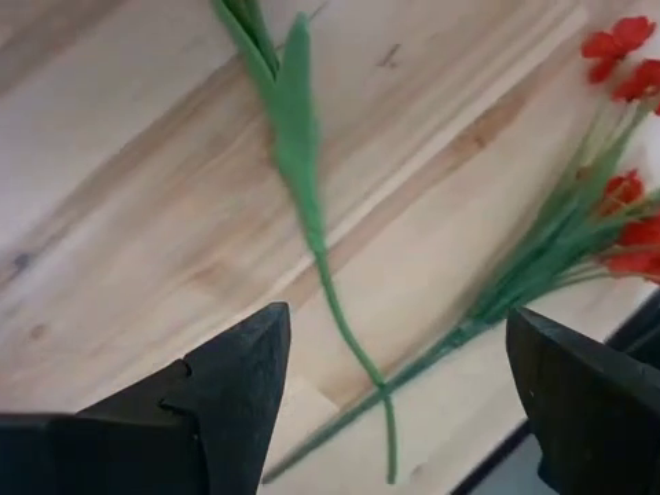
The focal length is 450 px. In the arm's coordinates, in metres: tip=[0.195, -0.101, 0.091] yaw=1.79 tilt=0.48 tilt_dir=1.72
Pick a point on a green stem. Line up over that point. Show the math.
Green stem: pixel (321, 255)
Where the gripper would land: (281, 219)
Offset right in the image ~ 0.017 m
Offset up in the image ~ -0.020 m
Image right, in the arm's axes = (cos(yaw), sin(yaw)) = (cos(1.79), sin(1.79)) = (-0.217, 0.976)
Image up, in the arm's axes = (-sin(yaw), cos(yaw)) = (-0.976, -0.217)
Move = offset right * image right + offset up * image up = 0.017 * (-0.217, 0.976) + (-0.020) * (-0.976, -0.217) = (0.016, 0.021) m
New position = tip + move = (0.195, -0.101) + (0.016, 0.021) = (0.211, -0.080) m
Distance to move = sqrt(0.016**2 + 0.021**2) = 0.026 m
Lined up already (within 0.02 m)? 0.026 >= 0.02, so no
